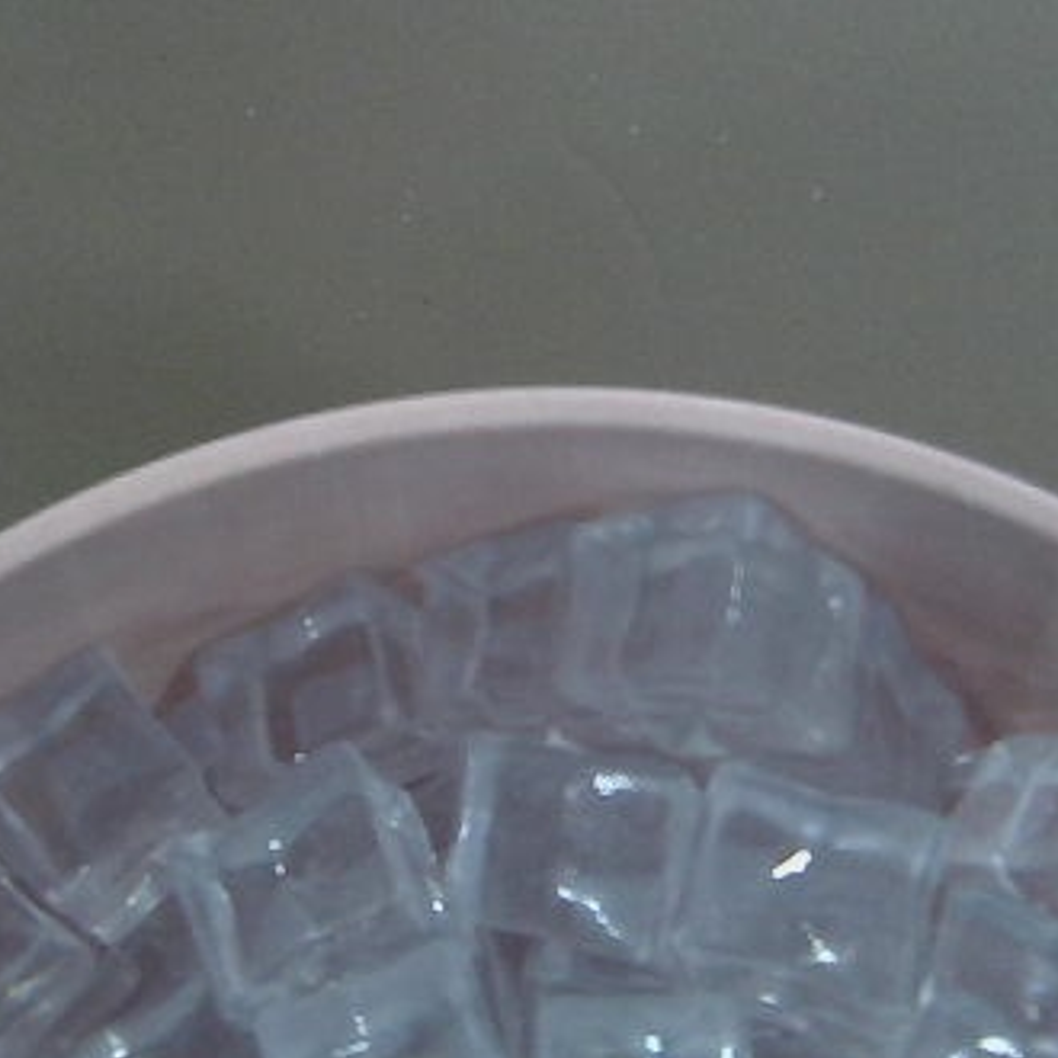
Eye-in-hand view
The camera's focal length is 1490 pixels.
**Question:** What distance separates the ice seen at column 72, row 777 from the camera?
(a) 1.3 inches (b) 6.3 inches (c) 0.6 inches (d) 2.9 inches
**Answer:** (b) 6.3 inches

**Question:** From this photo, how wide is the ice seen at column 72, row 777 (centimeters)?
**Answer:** 2.1 centimeters.

